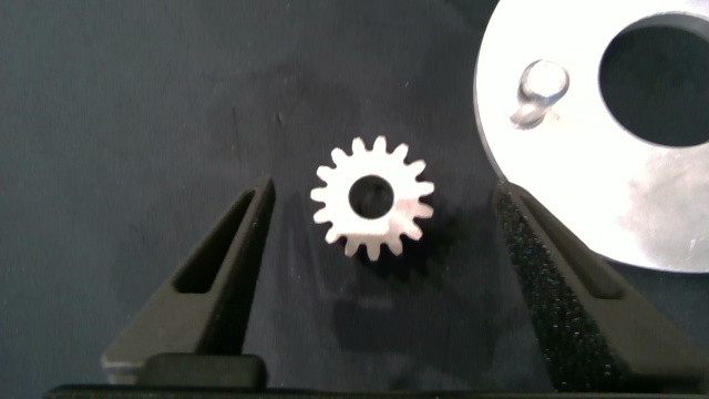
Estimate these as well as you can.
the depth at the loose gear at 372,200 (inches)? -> 5.7 inches
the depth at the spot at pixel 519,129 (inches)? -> 5.3 inches
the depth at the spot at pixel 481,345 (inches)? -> 5.4 inches
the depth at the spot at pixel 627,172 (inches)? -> 5.0 inches
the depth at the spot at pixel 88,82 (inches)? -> 6.6 inches
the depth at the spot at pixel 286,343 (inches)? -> 5.7 inches
